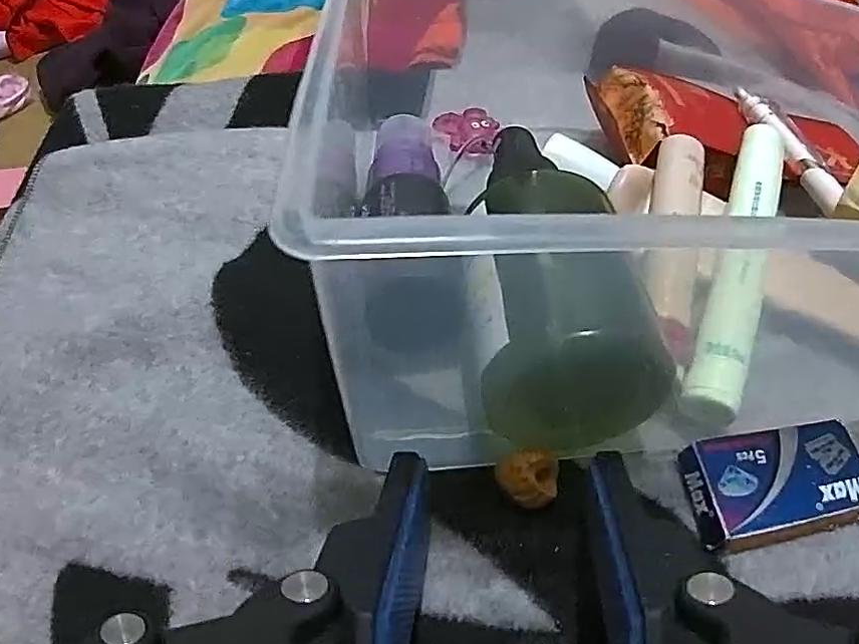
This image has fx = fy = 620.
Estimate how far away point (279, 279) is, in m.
0.164
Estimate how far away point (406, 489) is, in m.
0.106
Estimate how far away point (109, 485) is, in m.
0.117
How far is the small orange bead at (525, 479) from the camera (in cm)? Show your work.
Real size ≈ 1.3 cm
Opposite edges: (496, 479), (557, 479)
Size in pixels = 557 - 496 = 61 px
Distance = focal length × real size / size in pixels = 620 × 1.3 / 61 = 13.2 cm
